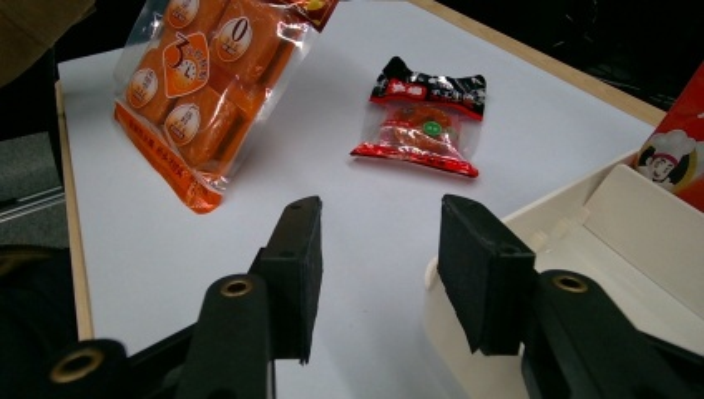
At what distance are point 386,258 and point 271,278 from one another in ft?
0.633

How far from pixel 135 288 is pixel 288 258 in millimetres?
224

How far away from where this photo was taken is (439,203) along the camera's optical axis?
294mm

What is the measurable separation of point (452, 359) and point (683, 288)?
161 millimetres

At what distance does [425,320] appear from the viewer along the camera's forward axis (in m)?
0.201

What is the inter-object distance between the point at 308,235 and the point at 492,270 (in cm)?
4.0

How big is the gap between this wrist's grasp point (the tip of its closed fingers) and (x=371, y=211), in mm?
177

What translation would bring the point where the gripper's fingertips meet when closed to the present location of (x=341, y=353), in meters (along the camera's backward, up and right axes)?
(-0.103, -0.085, -0.015)

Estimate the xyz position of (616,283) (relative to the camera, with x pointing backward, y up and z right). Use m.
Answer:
(-0.242, -0.057, 0.179)

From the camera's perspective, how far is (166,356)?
6.3 cm

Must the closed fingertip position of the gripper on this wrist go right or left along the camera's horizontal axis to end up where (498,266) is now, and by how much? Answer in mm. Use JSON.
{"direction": "right", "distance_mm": 20}

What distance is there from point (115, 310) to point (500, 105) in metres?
0.390

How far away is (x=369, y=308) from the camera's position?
23.4cm

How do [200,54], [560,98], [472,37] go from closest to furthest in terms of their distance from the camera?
[200,54], [560,98], [472,37]

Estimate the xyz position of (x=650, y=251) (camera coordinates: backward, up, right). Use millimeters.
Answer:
(-236, -35, 196)

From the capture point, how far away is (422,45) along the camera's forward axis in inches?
18.92

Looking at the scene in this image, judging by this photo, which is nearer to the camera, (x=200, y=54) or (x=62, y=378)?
(x=62, y=378)

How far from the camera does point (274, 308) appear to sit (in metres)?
0.074

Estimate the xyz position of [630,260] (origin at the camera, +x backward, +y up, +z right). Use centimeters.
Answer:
(-24.9, -4.2, 19.4)

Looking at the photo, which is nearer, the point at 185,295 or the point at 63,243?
the point at 185,295

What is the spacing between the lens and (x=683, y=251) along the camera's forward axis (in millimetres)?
219

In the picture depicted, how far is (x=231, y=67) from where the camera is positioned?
28.0cm

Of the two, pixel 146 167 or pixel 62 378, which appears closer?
pixel 62 378

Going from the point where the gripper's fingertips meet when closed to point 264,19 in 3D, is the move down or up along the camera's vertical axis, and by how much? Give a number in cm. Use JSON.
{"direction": "up", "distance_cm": 14.0}

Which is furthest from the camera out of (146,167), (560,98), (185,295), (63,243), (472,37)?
(63,243)

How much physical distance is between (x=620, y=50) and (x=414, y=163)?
2.063m

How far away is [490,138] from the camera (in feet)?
1.144
